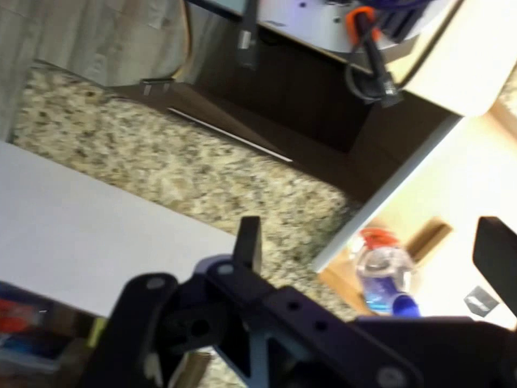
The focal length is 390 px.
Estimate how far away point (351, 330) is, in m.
0.08
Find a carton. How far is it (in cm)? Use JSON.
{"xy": [429, 241], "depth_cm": 57.7}
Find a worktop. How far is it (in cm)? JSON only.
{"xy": [165, 156], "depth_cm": 53.9}
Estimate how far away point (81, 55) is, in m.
1.34
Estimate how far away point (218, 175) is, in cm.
54.5
